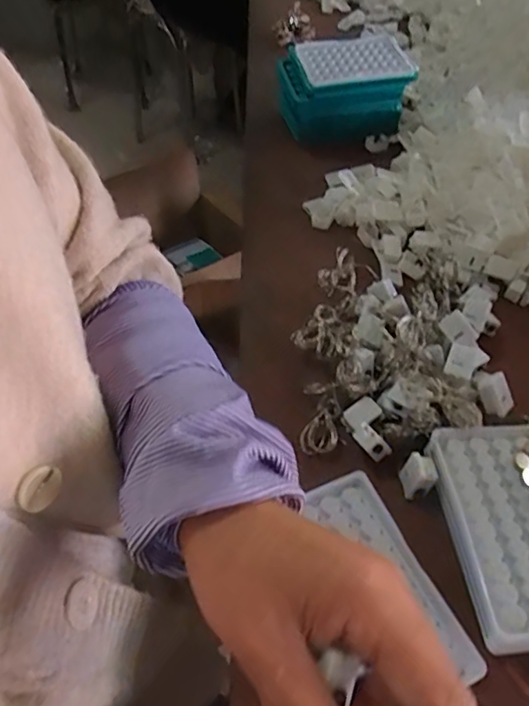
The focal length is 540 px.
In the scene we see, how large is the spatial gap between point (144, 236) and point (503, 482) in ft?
0.979

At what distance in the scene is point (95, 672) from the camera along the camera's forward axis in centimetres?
28.2

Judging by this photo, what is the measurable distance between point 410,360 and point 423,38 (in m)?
0.770

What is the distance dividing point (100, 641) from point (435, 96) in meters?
0.762

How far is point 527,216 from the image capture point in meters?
0.496

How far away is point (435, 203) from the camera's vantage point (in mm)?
533

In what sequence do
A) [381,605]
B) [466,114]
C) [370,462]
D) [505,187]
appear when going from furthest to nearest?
1. [466,114]
2. [505,187]
3. [370,462]
4. [381,605]

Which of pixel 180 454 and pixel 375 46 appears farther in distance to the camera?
pixel 375 46

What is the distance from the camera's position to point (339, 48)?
26.03 inches

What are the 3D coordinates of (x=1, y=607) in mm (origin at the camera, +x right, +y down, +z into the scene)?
(-121, 117, 246)

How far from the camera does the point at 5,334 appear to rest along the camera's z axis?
0.753 ft

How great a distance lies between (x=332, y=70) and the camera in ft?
2.065

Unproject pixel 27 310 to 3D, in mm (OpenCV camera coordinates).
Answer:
(-104, -19, 237)

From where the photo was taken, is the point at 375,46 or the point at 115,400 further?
the point at 375,46

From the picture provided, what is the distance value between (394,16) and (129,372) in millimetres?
1004

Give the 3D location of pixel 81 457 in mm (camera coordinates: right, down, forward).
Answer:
(-92, 52, 268)

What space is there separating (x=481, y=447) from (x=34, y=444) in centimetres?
27.5

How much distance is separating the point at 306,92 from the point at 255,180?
0.121 meters

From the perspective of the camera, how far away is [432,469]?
0.343 metres

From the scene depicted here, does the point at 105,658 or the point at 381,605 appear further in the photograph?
the point at 105,658

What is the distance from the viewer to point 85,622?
29.3cm

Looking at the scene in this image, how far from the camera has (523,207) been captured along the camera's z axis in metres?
0.498

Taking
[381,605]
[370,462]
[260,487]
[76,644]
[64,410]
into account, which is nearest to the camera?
[381,605]
